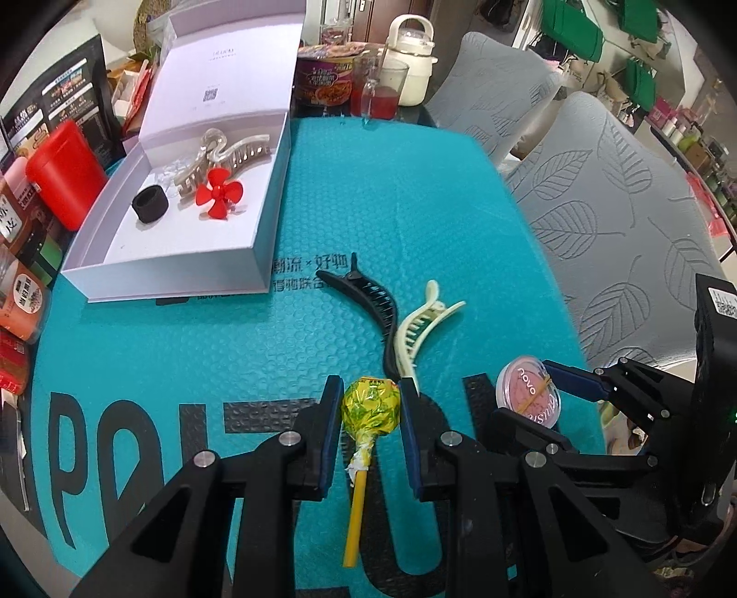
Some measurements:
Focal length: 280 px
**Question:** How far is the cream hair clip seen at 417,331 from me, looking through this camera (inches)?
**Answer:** Roughly 8.2 inches

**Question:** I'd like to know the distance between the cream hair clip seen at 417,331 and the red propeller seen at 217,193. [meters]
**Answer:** Roughly 0.229 meters

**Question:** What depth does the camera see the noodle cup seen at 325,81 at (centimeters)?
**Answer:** Roughly 35.2 centimeters

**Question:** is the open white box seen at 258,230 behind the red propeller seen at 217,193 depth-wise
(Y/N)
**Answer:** N

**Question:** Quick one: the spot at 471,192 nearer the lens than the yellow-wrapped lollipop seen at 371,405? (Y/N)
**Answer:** N

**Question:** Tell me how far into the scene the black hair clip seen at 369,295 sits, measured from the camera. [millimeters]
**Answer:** Roughly 215 millimeters

